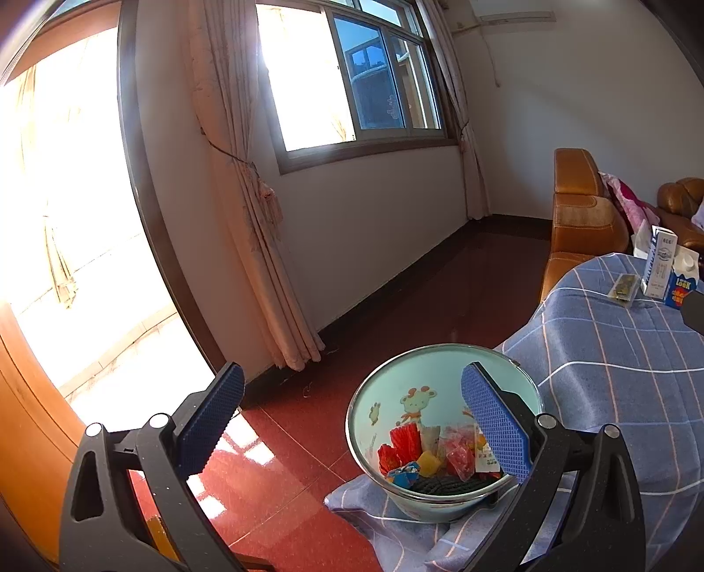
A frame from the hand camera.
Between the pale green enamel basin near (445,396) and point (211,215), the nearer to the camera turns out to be the pale green enamel basin near (445,396).
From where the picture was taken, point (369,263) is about 1517 millimetres away.
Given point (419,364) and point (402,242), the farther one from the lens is point (402,242).
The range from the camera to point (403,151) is 1570 millimetres.
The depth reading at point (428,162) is 1794 millimetres.
